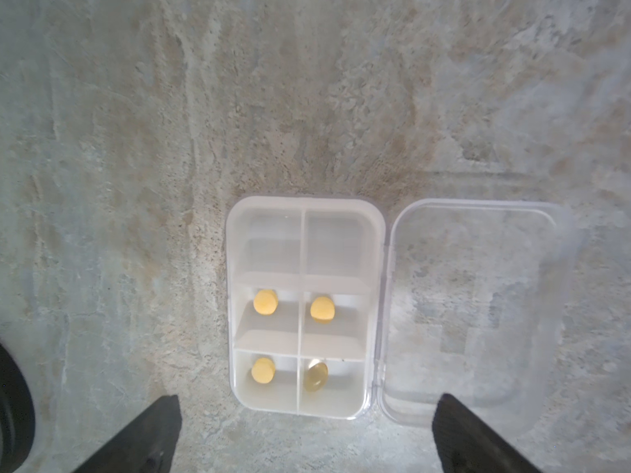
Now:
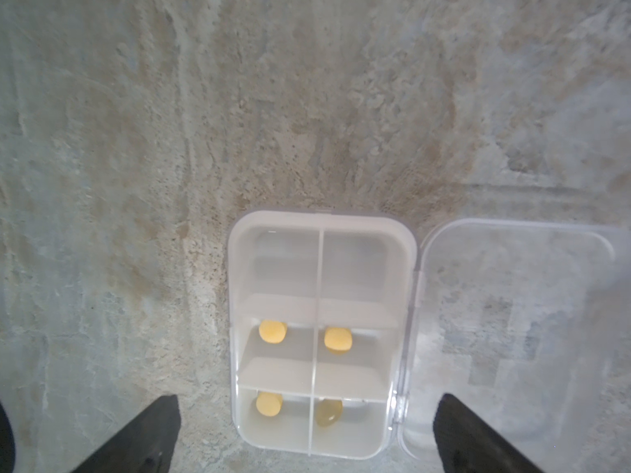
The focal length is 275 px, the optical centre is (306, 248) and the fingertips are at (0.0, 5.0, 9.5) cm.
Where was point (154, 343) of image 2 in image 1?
[162, 319]
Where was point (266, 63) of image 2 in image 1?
[257, 75]
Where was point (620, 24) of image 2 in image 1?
[547, 37]
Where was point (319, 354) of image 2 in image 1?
[305, 323]
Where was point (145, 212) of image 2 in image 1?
[157, 202]
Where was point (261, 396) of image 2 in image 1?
[256, 365]
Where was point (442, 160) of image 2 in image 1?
[407, 152]
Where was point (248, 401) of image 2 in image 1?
[244, 369]
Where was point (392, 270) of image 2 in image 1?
[366, 246]
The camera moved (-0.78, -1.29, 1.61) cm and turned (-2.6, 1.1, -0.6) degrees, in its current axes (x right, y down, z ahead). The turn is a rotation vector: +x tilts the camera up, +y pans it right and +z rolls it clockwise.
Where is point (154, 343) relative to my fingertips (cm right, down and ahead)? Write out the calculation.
Match in image 1: (162, 319)
Lens distortion: small
With the camera's turn undone = (162, 319) rotated by (2.6, -1.1, 0.6) degrees = (156, 305)
Parallax in y = 305 − 343 = -38 px
Pixels from centre = 305 − 248 = 57 px
Depth = (focal length × move down − pixels from centre × move ahead) / parallax = (275 × (-1.29) − 57 × 1.61) / (-38) = (-354.75 − 91.77) / (-38) = -446.52 / (-38) = 11.8 cm
Right of the camera ≈ -6.5 cm
Down from the camera ≈ 3.8 cm
Offset = (right, down, depth) − fingertips = (-6.5, 3.8, 11.8) − (0.0, 5.0, 9.5) = (-6.5, -1.2, 2.3) cm
Is that point where the fingertips would close? no
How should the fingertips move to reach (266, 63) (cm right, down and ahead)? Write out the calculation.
Match in image 1: (257, 75)
Lens distortion: small
With the camera's turn undone = (257, 75) rotated by (2.6, -1.1, 0.6) degrees = (252, 56)
Parallax in x = 252 − 266 = -14 px
Pixels from centre = 252 − 306 = -54 px
Depth = (focal length × move right − pixels from centre × move ahead) / parallax = (275 × (-0.78) − (-54) × 1.61) / (-14) = (-214.5 − (-86.94)) / (-14) = -127.56 / (-14) = 9.1 cm
Right of the camera ≈ -1.3 cm
Down from the camera ≈ -5.7 cm
Offset = (right, down, depth) − fingertips = (-1.3, -5.7, 9.1) − (0.0, 5.0, 9.5) = (-1.3, -10.7, -0.4) cm
Is that point where the fingertips would close? no
